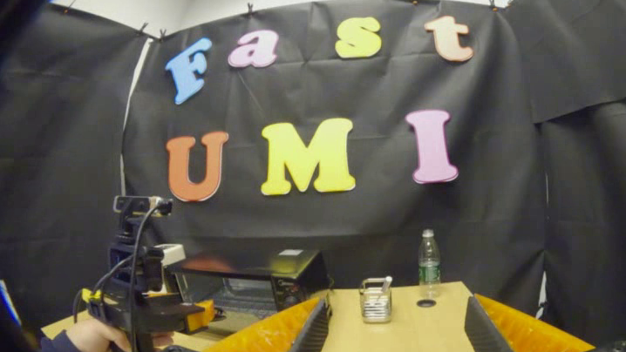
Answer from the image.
Of point 200,214 and point 583,287, the one with the larger depth is point 200,214.
Point 232,260 has a depth from the camera of 60 cm.
The camera is separated from point 428,40 by 104 cm.
The scene depth at point 438,149 is 93 cm.
Subtracting the depth of point 451,199 from that of point 337,2 gives 27 cm.
